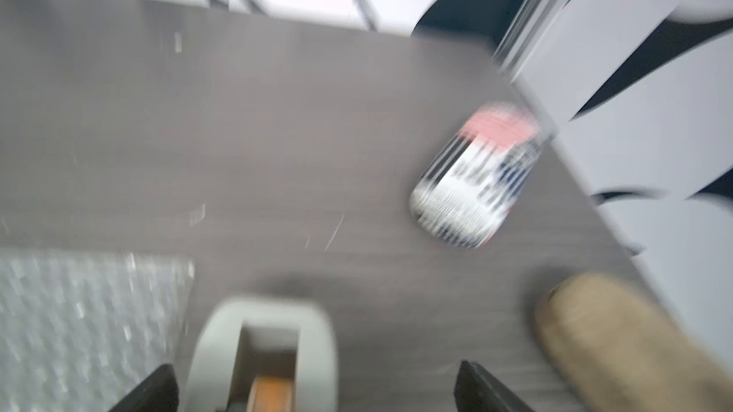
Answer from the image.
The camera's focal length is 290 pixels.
Which way should the white tape dispenser slide to reach the farther side edge of the photo, left or right?
right
Relative to the white tape dispenser, is a leftward gripper move in the camera view a move away from or toward it?
toward
If I poke the bubble wrap at column 33, row 330 on its left side, will it slide toward the centre of the photo?
yes
Looking at this photo directly, which side of the picture is the bubble wrap at column 33, row 330 on, right or left?
left
